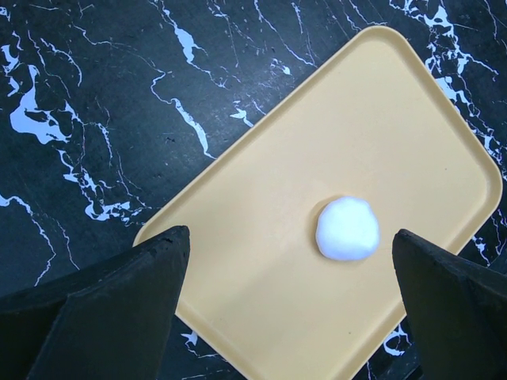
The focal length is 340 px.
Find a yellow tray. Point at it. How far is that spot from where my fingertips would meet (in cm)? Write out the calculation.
Where the fingertips would meet: pixel (289, 234), depth ≈ 14.9 cm
Yellow tray: pixel (266, 190), depth ≈ 29.1 cm
Forward = object depth - fingertip depth = 29.1 - 14.9 = 14.2 cm
Right of the fingertips ≈ -2.2 cm
Down from the fingertips ≈ -2.0 cm
Straight-line distance = √(forward² + right² + down²) = √(14.2² + (-2.2)² + (-2.0)²) = 14.5 cm
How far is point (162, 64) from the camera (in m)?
0.269
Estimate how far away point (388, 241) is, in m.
0.324
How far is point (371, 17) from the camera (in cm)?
31.9
